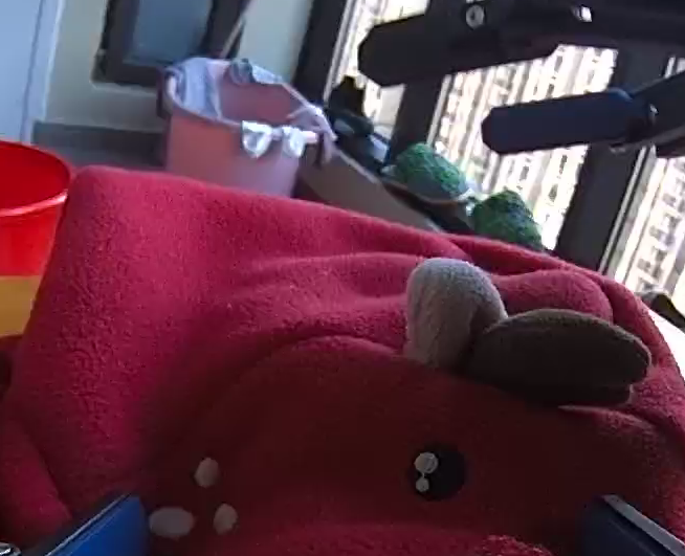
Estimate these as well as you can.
**Question:** depth of the point at <404, 134>
**Answer:** ~2.00 m

**Question:** Is the point at <672, 188> nearer to the point the photo was taken from than the point at <398, 200>?
**Answer:** yes

**Question:** 0.7 m: is the point at <571, 181> farther than that from the camera?
**Answer:** yes

**Question:** Depth of the point at <96, 132> from the viewer?
**Answer:** ~2.39 m

**Question:** Looking at this photo, what's the depth of the point at <623, 227>?
**Answer:** ~1.38 m

